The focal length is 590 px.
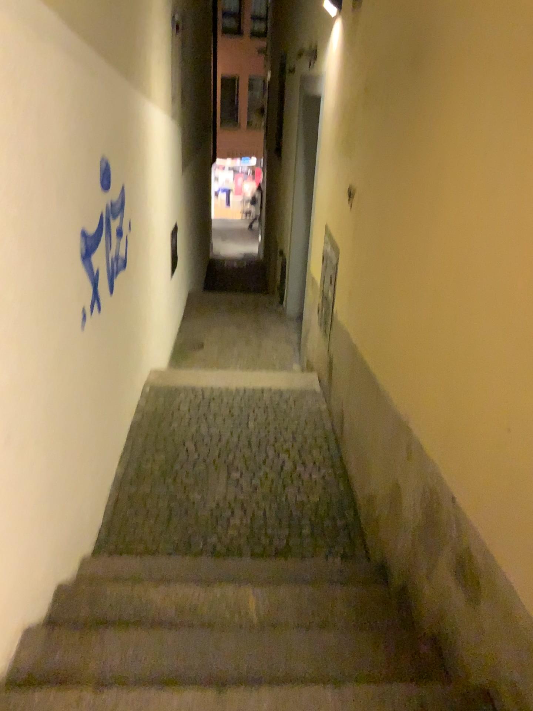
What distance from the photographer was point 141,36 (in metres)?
3.73

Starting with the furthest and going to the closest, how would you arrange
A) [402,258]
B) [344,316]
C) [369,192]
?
[344,316] → [369,192] → [402,258]

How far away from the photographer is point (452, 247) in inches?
73.0

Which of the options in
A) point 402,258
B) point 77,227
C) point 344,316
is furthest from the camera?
point 344,316

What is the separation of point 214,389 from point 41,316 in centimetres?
267

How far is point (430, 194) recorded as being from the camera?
2.11 metres

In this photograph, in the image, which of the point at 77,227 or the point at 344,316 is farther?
the point at 344,316

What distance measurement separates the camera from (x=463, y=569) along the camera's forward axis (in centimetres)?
168

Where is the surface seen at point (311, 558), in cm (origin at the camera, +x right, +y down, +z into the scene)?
(20, 94, 263)

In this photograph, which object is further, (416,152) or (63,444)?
(416,152)

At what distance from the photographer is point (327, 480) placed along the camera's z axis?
3.39 meters

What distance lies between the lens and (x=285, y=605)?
202 cm

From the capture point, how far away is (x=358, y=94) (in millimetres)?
3678

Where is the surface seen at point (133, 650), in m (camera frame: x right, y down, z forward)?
(-0.36, 0.82, 1.61)

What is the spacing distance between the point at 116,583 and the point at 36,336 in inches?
40.2

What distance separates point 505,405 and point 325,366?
3.17 m

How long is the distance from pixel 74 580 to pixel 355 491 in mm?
1605

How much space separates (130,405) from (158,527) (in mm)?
1258

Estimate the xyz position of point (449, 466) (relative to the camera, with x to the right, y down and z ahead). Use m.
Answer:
(0.56, 0.36, 1.81)

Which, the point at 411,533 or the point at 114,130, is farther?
the point at 114,130

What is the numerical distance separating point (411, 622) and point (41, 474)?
1304mm

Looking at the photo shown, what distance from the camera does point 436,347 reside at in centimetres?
198

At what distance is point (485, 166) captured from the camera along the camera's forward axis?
1.61m
